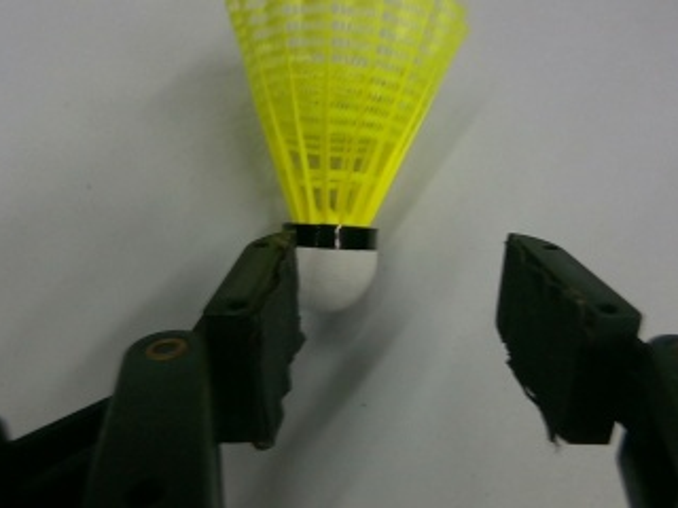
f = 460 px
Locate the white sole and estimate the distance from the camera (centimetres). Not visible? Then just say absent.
absent
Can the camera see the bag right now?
no
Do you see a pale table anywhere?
yes
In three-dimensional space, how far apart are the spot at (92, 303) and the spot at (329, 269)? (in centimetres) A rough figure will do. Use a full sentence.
The distance from the spot at (92, 303) to the spot at (329, 269) is 7 cm.
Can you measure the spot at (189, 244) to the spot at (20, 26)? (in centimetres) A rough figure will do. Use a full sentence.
Going straight from the spot at (189, 244) to the spot at (20, 26) covers 9 cm.
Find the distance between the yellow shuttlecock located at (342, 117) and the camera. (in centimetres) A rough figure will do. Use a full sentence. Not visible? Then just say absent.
The yellow shuttlecock located at (342, 117) has a depth from the camera of 11 cm.
